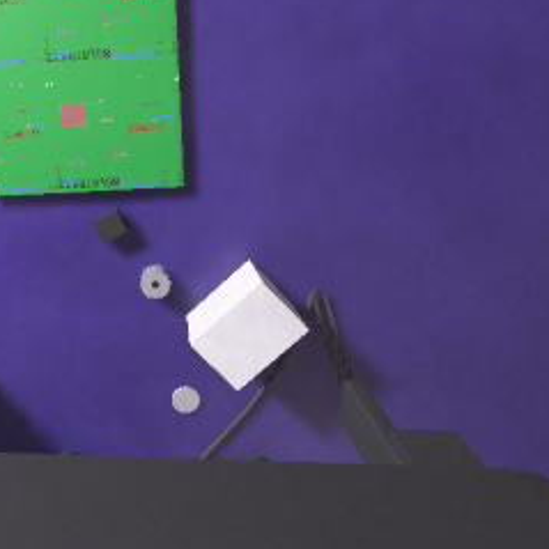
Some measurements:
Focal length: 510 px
What is the depth value of the gear @ 152,285 in inches? -> Approximately 16.5 in.
What's the distance from my viewpoint to the book @ 70,21 in inches? -> Approximately 13.6 in.
Give me the range from the camera to point 506,242. Measure in inches. -> Approximately 19.1 in.
Length of the straight line joining the block @ 244,325 and point 476,129 in inches? -> Approximately 9.6 in.
